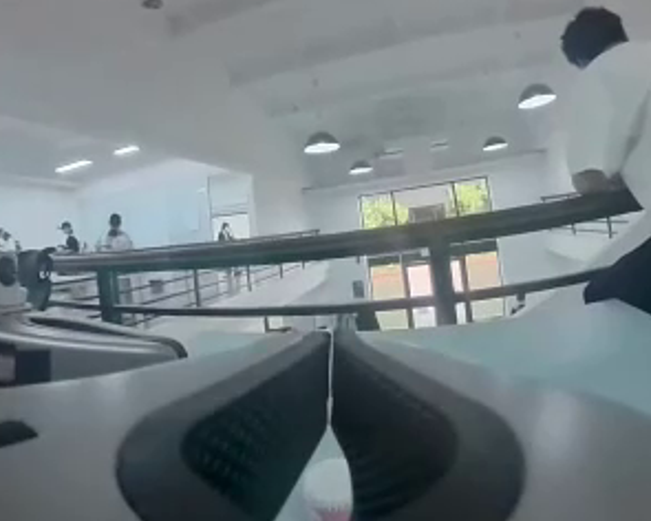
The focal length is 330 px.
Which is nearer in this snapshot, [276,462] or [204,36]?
[276,462]

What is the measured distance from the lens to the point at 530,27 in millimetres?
3417

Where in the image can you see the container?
[329,513]

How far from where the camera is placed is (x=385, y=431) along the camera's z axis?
9.1 cm

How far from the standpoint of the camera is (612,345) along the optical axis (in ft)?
1.703

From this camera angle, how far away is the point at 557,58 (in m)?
4.028

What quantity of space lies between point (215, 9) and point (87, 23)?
4.837 ft

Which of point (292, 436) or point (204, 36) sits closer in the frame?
point (292, 436)

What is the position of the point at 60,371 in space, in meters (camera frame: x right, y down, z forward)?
(-0.112, 0.054, 0.126)

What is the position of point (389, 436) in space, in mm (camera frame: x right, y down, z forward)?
(17, 48, 89)

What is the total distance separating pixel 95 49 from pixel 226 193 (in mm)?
3043

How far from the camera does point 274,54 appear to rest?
4034 millimetres

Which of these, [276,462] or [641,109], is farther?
[641,109]

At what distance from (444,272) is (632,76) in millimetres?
741

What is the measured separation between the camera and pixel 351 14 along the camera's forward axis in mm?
3352

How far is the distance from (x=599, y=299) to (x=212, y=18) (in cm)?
432.1

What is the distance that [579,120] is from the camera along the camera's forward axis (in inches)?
28.49

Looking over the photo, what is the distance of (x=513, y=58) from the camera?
4.190 m
